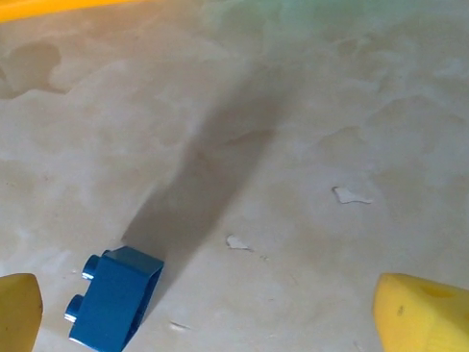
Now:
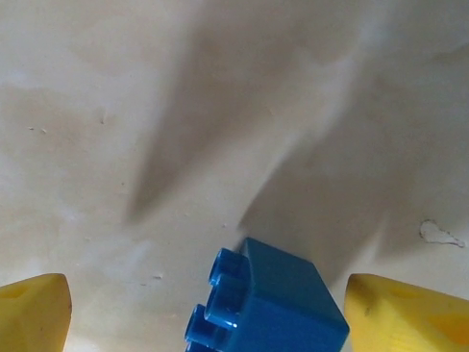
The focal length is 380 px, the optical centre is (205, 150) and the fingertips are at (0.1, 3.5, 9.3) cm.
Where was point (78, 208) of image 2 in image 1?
[29, 230]
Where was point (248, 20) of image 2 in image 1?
[128, 123]
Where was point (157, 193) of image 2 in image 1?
[75, 220]
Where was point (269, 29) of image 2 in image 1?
[139, 127]
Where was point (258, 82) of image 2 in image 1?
[132, 156]
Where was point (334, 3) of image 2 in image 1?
[173, 113]
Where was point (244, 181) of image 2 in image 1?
[125, 212]
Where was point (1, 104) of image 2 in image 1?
out of view
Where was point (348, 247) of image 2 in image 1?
[186, 252]
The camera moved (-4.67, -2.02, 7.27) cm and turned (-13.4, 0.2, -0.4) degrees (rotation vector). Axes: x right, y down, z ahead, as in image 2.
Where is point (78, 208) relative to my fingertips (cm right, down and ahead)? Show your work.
Match in image 1: (29, 230)
Lens distortion: small
With the camera's turn undone = (29, 230) rotated by (13.4, -0.2, 0.4) degrees = (31, 139)
Parallax in y = 139 - 208 = -69 px
Pixels from centre = 139 - 150 = -11 px
Depth = (focal length * move down - pixels from centre * move ahead) / parallax = (380 * (-2.02) - (-11) * 7.27) / (-69) = (-767.6 - (-79.97)) / (-69) = -687.63 / (-69) = 10.0 cm
Right of the camera = (x - centre x) * depth / focal length = (78 - 205) * 10.0 / 380 = -3.3 cm
Down from the camera = (y - centre y) * depth / focal length = (208 - 150) * 10.0 / 380 = 1.5 cm
Offset = (right, down, depth) - fingertips = (-3.3, 1.5, 10.0) - (0.1, 3.5, 9.3) = (-3.4, -2.0, 0.7) cm
Between the fingers? maybe
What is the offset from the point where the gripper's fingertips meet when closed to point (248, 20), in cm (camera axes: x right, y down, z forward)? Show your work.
Match in image 1: (128, 123)
Lens distortion: small
With the camera's turn undone = (128, 123) rotated by (13.4, -0.2, 0.4) degrees = (124, 30)
Parallax in x = 124 - 248 = -124 px
Pixels from centre = 124 - 205 = -81 px
Depth = (focal length * move right - pixels from centre * move ahead) / parallax = (380 * (-4.67) - (-81) * 7.27) / (-124) = (-1774.6 - (-588.87)) / (-124) = -1185.73 / (-124) = 9.6 cm
Right of the camera = (x - centre x) * depth / focal length = (248 - 205) * 9.6 / 380 = 1.1 cm
Down from the camera = (y - centre y) * depth / focal length = (20 - 150) * 9.6 / 380 = -3.3 cm
Offset = (right, down, depth) - fingertips = (1.1, -3.3, 9.6) - (0.1, 3.5, 9.3) = (1.0, -6.8, 0.3) cm
Between the fingers? no
